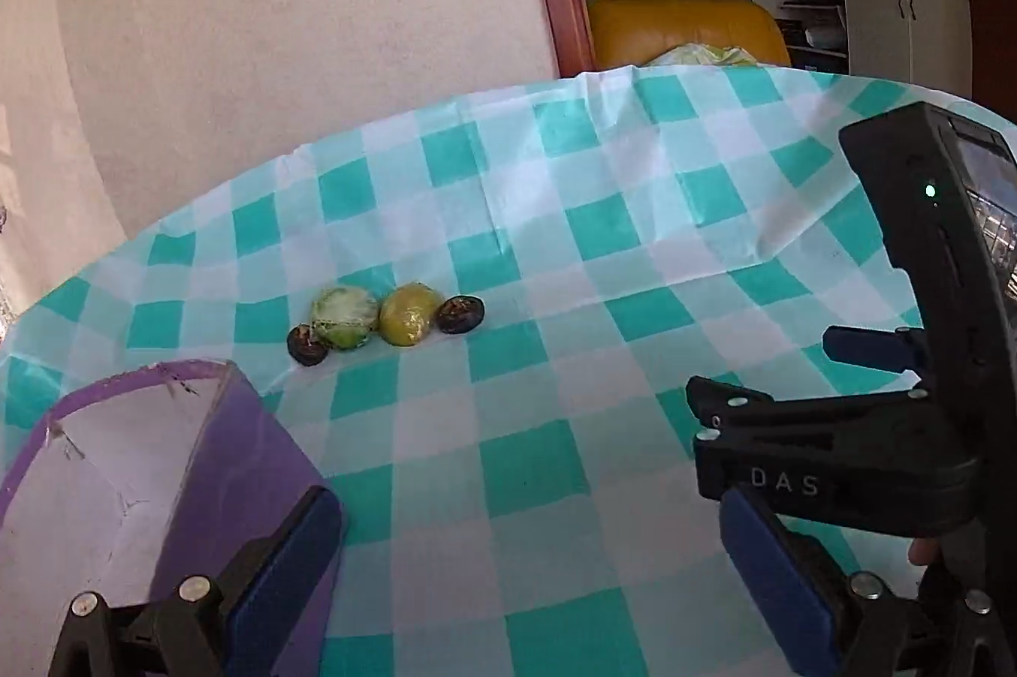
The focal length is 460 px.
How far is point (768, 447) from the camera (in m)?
0.113
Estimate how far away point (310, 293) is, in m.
0.410
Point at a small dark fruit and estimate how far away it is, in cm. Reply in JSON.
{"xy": [460, 315], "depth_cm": 36.5}
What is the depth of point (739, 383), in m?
0.275
